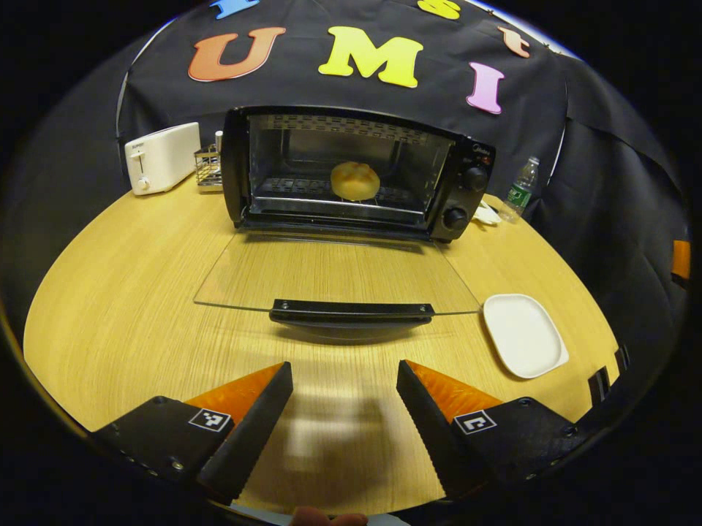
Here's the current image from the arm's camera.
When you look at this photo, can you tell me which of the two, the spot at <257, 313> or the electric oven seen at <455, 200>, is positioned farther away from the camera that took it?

electric oven seen at <455, 200>

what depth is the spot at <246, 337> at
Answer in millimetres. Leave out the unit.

174

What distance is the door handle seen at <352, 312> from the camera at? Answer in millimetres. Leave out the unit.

169

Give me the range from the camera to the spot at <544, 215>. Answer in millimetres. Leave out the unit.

712

